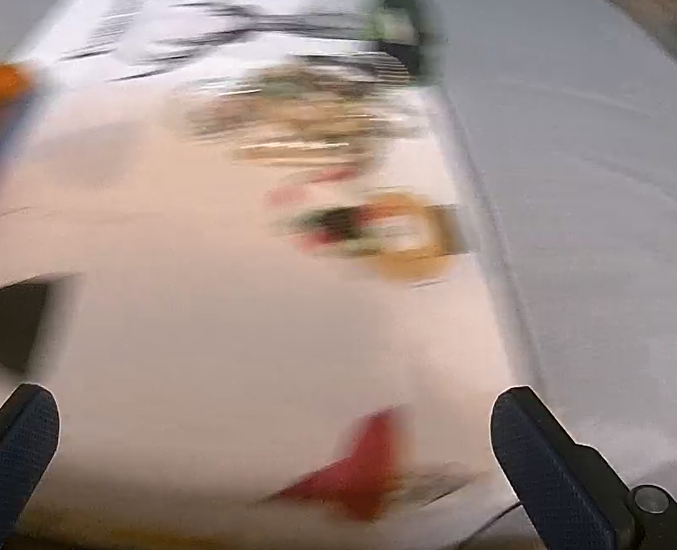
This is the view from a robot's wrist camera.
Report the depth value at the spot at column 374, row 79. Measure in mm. 341 mm.
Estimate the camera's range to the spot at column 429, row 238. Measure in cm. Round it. 25 cm.
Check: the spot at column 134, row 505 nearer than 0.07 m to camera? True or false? False.
